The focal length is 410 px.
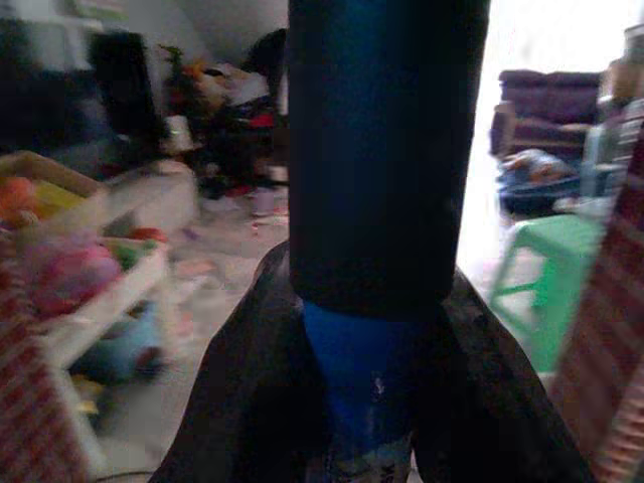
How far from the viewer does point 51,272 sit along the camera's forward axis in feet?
2.887

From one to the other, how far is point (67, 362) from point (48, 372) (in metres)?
0.103

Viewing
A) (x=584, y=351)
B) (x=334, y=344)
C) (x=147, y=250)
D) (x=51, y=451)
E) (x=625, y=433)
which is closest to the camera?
(x=334, y=344)

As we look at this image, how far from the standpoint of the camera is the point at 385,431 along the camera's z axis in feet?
0.211

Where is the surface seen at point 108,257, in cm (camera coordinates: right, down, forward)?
(-51.4, 4.4, 98.9)

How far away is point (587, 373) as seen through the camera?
1.734 feet

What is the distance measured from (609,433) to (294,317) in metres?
0.566

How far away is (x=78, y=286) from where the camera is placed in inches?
35.98

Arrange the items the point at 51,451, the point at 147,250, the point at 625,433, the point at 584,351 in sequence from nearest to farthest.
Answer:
the point at 625,433
the point at 584,351
the point at 51,451
the point at 147,250

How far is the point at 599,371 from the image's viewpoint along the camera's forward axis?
19.78 inches

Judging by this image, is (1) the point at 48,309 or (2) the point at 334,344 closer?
(2) the point at 334,344

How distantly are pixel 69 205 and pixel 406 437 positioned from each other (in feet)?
4.085

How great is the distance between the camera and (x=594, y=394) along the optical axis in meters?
0.506

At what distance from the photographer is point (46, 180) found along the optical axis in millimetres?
1120

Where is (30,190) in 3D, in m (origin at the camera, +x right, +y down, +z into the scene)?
(-0.702, -0.116, 0.990)

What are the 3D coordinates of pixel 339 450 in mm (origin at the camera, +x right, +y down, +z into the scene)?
(3, 34, 66)

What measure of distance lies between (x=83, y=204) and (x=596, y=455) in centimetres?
116.2

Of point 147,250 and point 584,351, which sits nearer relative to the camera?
point 584,351

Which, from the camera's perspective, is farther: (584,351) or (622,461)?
(584,351)

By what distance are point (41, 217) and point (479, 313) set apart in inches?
47.73

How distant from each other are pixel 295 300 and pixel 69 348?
100.8 cm

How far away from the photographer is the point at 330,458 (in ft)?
0.219

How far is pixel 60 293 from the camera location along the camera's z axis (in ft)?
2.911
